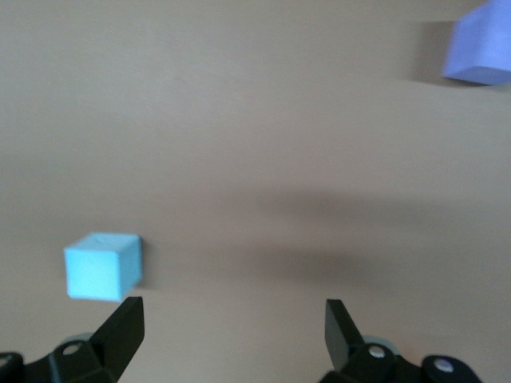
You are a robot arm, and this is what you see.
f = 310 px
(1) Give the depth of the blue block at (104, 262) relative to the camera. Report lengths in cm.
Solution: Roughly 34.0 cm.
(2) width of the blue block at (104, 262), in cm?
Solution: The blue block at (104, 262): about 8.3 cm.
